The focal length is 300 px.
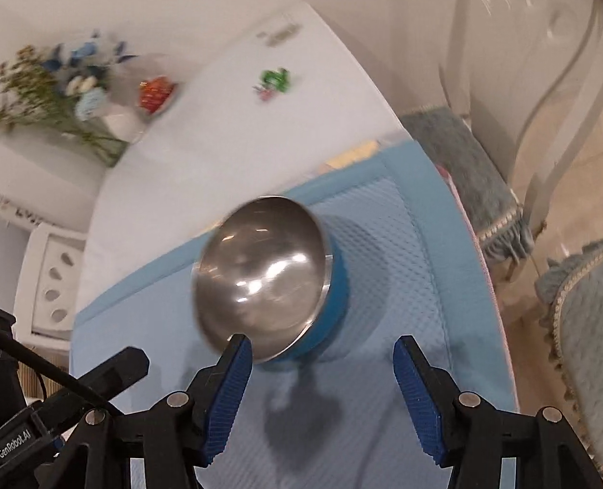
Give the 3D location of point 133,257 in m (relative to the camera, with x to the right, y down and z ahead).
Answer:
(-0.288, 0.017, 0.451)

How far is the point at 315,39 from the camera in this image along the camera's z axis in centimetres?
44.3

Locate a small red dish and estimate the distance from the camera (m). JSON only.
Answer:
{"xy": [154, 93], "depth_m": 0.630}

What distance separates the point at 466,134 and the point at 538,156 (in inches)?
9.02

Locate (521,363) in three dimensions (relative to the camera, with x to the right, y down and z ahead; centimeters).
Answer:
(65.3, 34.5, 65.1)

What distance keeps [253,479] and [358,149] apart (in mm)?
330

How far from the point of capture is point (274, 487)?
0.187m

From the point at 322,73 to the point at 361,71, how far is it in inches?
2.50

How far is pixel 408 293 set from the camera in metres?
0.198

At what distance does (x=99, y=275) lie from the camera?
0.525m

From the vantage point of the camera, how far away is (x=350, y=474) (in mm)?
165

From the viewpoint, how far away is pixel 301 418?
0.664 feet

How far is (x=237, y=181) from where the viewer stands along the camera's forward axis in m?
0.368

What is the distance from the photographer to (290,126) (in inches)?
14.16

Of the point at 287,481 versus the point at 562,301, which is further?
the point at 562,301

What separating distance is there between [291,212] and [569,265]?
0.500 m

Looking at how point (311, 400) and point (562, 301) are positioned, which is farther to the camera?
point (562, 301)

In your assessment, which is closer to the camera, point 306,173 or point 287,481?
point 287,481
